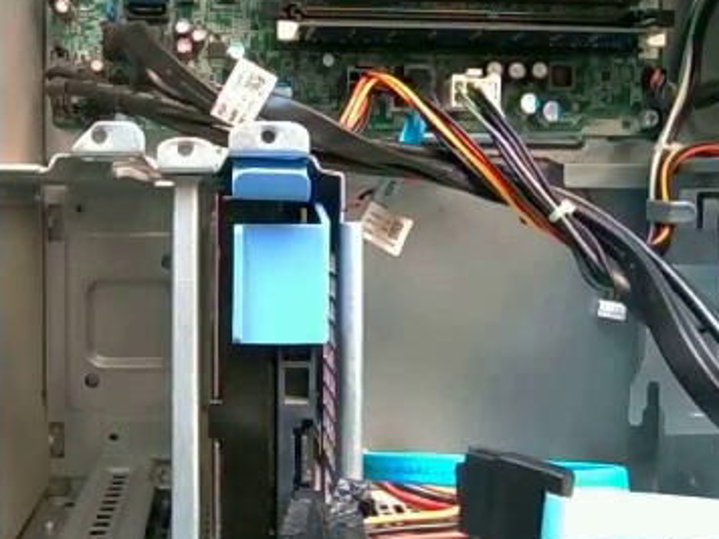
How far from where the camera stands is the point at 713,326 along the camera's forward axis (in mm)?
253

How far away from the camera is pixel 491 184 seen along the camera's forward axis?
269 millimetres

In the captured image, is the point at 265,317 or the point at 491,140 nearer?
the point at 265,317

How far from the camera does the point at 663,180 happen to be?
0.312m

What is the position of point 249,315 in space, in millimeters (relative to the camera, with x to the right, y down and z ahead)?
(-24, 10, 171)

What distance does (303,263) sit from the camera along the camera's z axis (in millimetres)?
172

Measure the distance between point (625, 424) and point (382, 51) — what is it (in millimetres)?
192

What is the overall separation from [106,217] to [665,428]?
0.731 ft

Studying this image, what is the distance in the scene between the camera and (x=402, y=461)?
23.8 centimetres

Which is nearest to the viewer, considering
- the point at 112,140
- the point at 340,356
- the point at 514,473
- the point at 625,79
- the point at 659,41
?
the point at 514,473

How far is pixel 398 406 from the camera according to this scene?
345mm

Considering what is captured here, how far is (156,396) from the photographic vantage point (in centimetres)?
32.1

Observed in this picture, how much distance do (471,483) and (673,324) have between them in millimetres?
133

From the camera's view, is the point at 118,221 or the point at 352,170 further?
the point at 118,221

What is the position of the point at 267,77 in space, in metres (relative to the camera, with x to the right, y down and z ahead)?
(-0.027, -0.056, 0.230)

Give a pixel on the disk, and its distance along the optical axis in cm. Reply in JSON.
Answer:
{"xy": [279, 283], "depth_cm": 17.2}

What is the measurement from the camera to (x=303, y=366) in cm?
17.9

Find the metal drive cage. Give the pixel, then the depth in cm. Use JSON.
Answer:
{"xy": [104, 336], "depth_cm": 31.6}

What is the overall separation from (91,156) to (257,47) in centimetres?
15.0
